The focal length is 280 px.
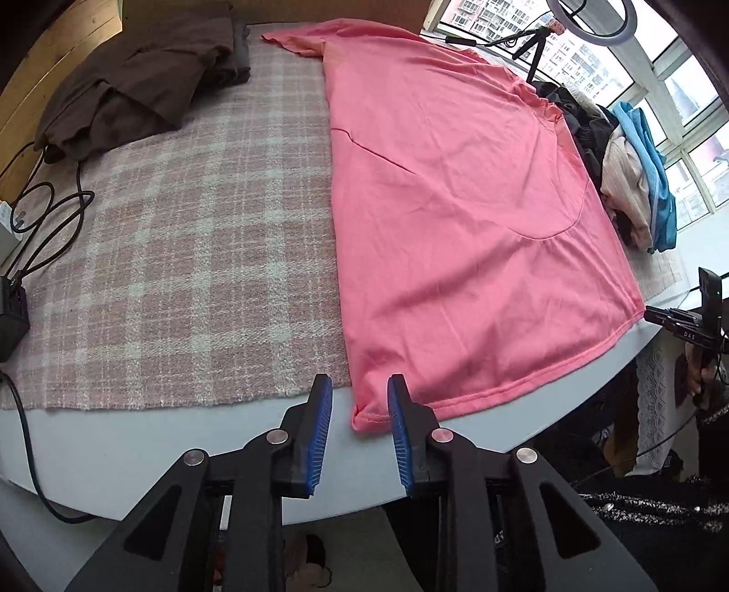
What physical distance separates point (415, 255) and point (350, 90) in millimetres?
189

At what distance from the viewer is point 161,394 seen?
127 mm

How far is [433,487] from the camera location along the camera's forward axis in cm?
6.3

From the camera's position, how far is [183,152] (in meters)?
0.168

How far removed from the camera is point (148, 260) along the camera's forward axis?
143 millimetres

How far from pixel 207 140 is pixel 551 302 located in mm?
332

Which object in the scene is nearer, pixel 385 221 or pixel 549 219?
pixel 385 221

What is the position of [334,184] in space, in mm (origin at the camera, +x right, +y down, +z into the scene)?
(-19, -88, 182)

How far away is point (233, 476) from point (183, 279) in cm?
13.0

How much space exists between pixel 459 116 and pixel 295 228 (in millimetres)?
252

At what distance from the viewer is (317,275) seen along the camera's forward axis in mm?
169

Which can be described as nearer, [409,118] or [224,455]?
[224,455]

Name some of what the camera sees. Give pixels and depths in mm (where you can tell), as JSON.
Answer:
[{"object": "plaid blanket", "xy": [205, 251], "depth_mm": 155}, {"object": "bare grey table", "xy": [114, 437]}, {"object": "pink shirt", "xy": [455, 205], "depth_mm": 206}, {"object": "brown garment", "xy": [132, 86]}, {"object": "ring light", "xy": [592, 17]}]

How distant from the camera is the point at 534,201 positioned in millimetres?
247

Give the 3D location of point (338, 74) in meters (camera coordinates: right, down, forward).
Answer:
(-0.024, -0.248, 0.218)

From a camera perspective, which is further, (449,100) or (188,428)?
(449,100)

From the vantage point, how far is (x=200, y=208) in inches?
6.32

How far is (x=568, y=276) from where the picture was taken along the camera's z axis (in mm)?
232
